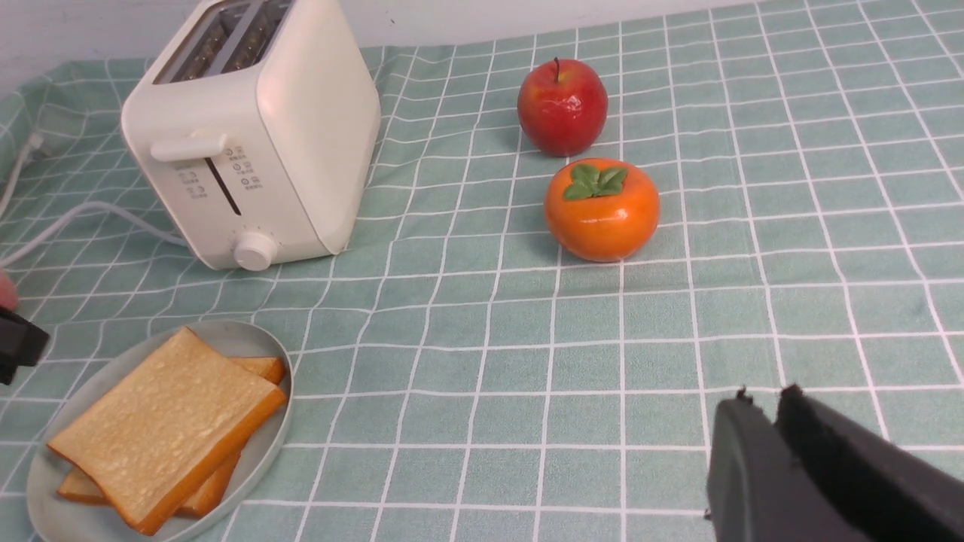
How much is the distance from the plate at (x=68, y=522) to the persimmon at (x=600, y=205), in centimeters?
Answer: 40.9 centimeters
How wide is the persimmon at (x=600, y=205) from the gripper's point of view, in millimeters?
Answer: 82 millimeters
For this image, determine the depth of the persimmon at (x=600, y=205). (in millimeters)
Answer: 479 millimeters
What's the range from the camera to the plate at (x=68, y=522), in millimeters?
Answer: 443 millimeters
